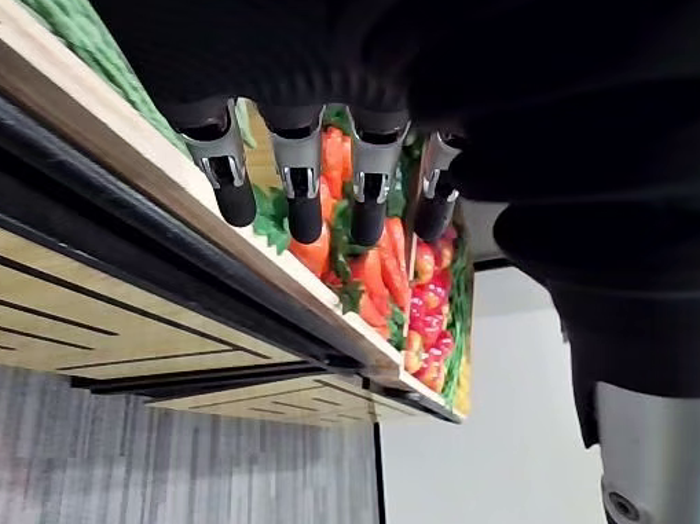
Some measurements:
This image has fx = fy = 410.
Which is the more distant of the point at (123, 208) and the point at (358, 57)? the point at (123, 208)
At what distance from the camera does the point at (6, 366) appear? 74.1 centimetres
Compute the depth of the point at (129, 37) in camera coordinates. 7.6 centimetres
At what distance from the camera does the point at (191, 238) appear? 25.2 centimetres
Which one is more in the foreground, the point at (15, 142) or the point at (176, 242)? the point at (15, 142)
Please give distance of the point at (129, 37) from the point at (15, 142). 13.7 centimetres
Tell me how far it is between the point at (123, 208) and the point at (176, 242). 3.7 centimetres
